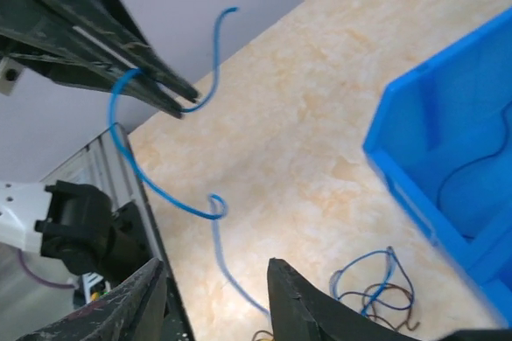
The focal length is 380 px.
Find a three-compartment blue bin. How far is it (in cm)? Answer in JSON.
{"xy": [482, 142], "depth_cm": 37.1}
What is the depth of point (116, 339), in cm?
8.1
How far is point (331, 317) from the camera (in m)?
0.086
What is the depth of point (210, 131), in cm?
57.6
